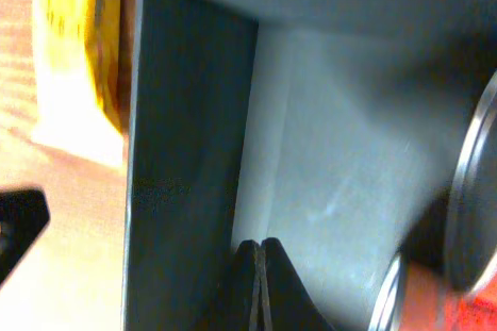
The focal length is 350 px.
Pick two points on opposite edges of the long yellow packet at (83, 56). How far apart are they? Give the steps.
Physical size ≈ 4.4 cm
Endpoints: (34, 56), (117, 56)
Apparent size = 117 − 34 = 83 px
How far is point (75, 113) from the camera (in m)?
0.181
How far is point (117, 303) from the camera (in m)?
0.227
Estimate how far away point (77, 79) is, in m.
0.172
